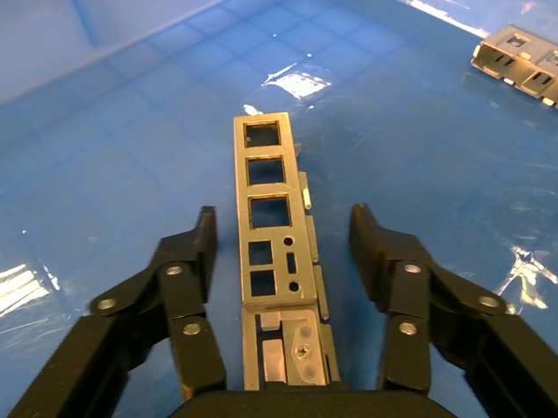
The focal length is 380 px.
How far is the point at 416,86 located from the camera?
233mm

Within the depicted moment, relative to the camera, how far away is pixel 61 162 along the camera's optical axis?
0.642ft

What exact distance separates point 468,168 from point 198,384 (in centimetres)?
17.8

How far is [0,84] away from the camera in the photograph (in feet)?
0.708

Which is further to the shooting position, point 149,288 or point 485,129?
point 485,129

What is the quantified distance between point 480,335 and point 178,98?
19.3 cm

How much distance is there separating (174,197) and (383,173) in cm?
10.6

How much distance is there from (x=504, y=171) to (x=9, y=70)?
0.933 feet

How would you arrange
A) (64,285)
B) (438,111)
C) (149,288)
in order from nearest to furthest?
(149,288) → (64,285) → (438,111)

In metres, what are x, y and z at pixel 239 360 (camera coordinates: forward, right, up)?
(0.147, -0.016, -0.059)

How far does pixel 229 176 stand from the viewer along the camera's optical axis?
19.4cm

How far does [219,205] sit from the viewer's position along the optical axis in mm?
184

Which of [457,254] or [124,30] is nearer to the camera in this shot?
[457,254]

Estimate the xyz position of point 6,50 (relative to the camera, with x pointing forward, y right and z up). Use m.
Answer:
(0.218, -0.162, 0.095)

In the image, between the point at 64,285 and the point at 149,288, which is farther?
the point at 64,285

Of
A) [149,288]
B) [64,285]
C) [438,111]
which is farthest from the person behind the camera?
[438,111]

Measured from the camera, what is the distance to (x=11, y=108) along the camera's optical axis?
0.706 feet

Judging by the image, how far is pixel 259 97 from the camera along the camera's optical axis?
225 mm

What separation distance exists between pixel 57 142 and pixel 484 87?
0.250 metres

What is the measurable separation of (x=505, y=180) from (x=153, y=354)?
18.7 cm

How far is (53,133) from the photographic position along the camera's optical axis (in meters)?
0.206

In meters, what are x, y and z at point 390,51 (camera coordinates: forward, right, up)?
(0.250, 0.072, 0.102)

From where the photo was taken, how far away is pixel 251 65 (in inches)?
9.43
